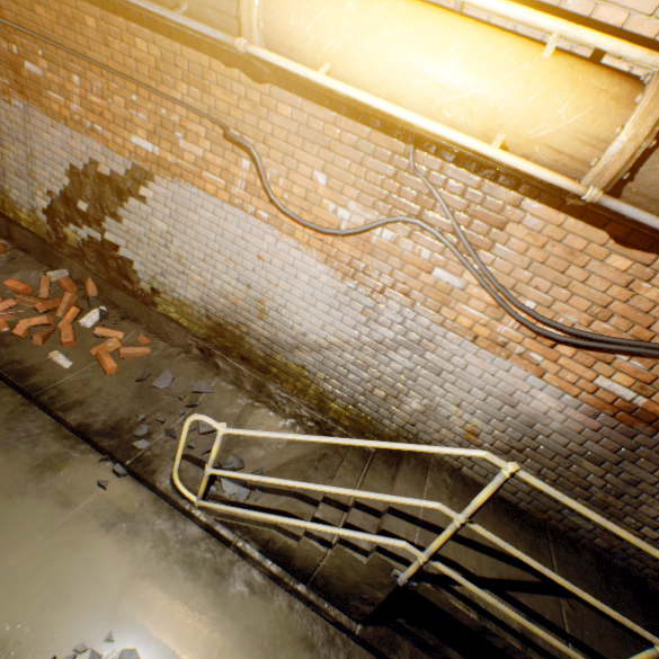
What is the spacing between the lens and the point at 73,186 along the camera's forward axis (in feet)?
14.4

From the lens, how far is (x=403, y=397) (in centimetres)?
368

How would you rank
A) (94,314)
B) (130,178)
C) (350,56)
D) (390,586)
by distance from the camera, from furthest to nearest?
(94,314), (130,178), (390,586), (350,56)

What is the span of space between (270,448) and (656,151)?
147 inches

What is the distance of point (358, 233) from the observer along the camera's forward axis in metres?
3.28

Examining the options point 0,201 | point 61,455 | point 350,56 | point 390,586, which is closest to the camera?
point 350,56

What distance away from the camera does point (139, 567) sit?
2.80 m

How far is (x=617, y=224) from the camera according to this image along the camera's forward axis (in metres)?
2.44

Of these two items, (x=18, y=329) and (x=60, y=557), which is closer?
(x=60, y=557)

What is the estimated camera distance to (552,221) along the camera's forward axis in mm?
2609

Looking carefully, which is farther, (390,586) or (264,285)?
(264,285)

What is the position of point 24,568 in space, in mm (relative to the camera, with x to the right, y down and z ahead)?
(-2222, 1740, 2533)

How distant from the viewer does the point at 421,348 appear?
344 centimetres

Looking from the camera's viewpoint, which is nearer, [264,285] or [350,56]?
[350,56]

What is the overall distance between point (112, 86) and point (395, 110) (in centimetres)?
341

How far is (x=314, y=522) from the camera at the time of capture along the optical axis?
2.99m

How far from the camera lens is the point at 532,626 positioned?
7.49ft

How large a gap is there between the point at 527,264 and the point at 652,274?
0.76 m

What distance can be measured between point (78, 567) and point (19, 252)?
429cm

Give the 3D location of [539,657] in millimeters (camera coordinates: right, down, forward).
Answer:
(1430, 2241, 2406)

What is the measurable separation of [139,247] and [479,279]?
3.83 m

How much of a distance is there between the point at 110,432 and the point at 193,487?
1020 millimetres

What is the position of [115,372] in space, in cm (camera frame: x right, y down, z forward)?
(-244, 49, 406)
